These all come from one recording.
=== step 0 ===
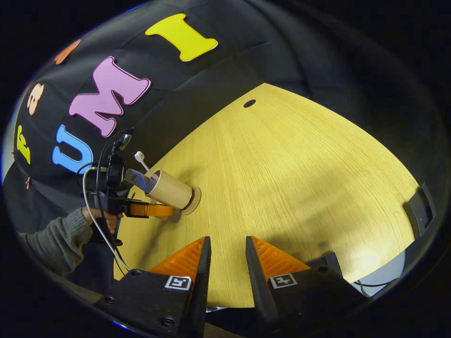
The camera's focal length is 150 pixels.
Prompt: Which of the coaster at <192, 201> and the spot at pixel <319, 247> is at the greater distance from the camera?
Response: the coaster at <192, 201>

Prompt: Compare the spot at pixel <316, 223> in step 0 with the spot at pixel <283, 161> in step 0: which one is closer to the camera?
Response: the spot at pixel <316, 223> in step 0

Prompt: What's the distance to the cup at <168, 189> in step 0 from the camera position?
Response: around 0.323 meters

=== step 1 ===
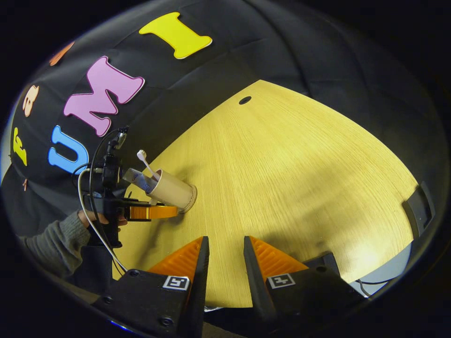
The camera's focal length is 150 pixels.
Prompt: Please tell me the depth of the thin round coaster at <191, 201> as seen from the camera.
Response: around 0.338 meters

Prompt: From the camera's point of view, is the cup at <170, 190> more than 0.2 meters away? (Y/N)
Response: Y

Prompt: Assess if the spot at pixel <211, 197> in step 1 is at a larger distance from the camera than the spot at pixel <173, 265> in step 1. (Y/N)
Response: Y

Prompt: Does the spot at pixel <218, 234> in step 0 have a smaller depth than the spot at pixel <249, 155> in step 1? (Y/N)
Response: Y

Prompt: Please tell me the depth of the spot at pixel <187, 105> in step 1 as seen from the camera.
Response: around 0.594 meters

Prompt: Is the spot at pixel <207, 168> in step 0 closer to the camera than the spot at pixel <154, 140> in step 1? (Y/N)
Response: Y

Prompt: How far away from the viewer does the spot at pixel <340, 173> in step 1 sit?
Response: around 0.167 meters

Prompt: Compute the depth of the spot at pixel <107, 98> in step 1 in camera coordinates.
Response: around 0.417 meters

